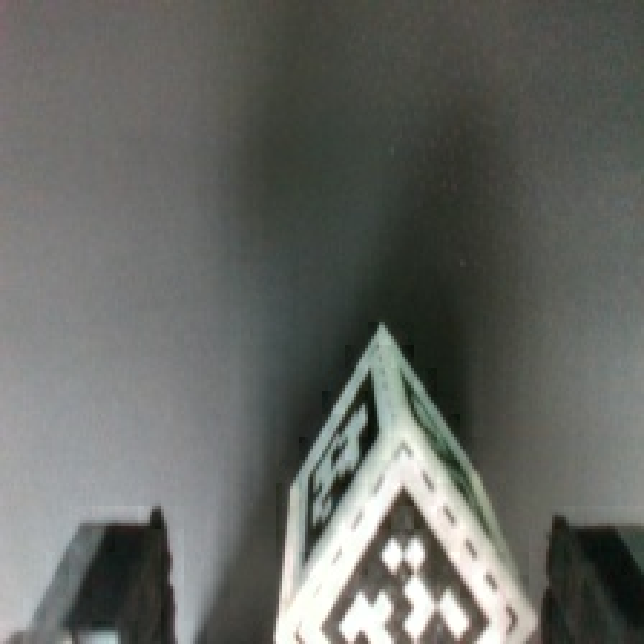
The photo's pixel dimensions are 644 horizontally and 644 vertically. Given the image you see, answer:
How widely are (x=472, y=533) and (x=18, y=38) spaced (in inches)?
4.03

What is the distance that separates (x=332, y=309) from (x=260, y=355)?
17mm

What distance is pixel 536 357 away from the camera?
0.334 feet

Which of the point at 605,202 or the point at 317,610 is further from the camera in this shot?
the point at 605,202

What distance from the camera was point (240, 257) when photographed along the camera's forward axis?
9.8 centimetres

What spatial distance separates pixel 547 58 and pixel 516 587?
60 mm

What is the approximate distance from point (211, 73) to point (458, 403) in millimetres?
67

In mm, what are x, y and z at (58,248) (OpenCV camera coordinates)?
(-57, -8, 98)

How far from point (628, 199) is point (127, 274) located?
108 mm

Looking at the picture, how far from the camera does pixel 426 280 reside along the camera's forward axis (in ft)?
0.326

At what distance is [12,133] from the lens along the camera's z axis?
0.095 meters

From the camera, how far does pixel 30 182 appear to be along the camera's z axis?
0.096 m

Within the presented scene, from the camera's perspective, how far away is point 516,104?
0.095m

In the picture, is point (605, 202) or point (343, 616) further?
point (605, 202)

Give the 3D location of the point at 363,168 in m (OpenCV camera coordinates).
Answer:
(0.008, -0.018, 0.096)

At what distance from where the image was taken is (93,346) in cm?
10.1

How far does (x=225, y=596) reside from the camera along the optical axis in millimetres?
109

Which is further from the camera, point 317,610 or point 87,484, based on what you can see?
point 87,484

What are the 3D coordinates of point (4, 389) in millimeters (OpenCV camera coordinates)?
(-72, 9, 102)

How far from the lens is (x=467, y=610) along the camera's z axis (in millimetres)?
75

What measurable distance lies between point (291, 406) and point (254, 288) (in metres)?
0.017
